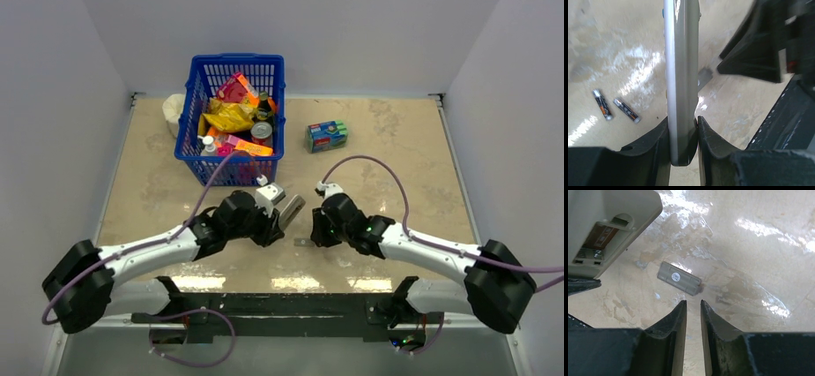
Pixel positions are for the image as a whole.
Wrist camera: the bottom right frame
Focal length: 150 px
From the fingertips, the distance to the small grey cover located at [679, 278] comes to 0.052 meters.
